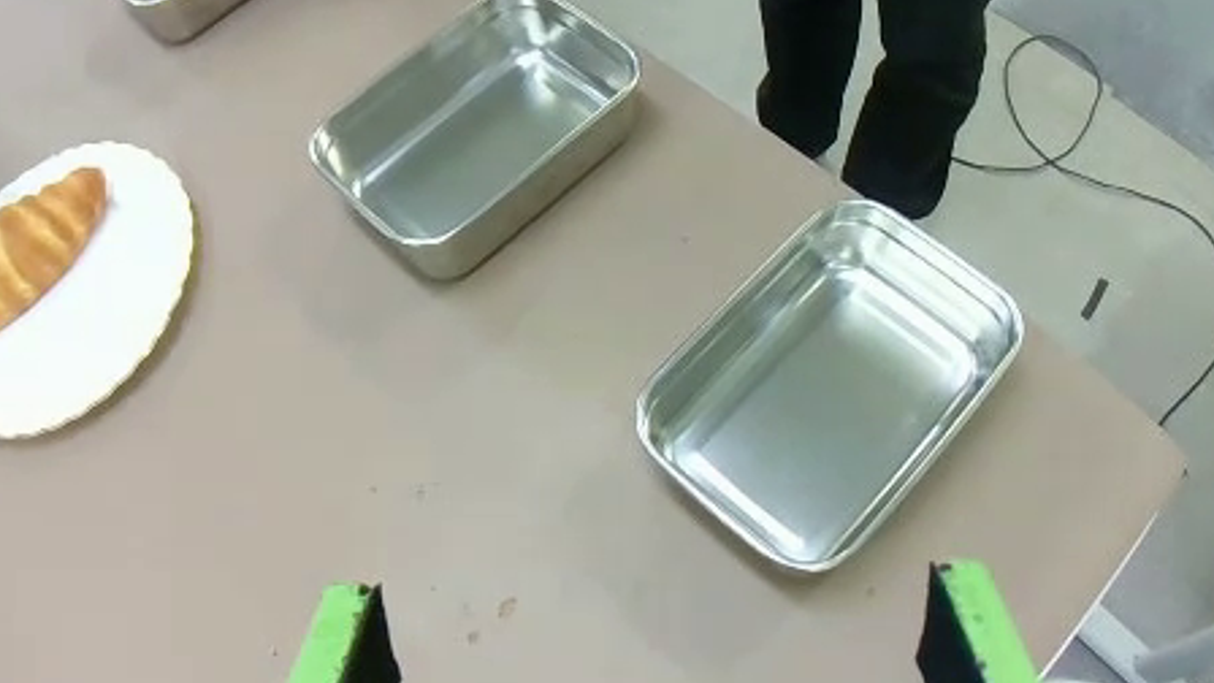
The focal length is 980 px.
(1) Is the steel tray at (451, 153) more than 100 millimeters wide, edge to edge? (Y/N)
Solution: Y
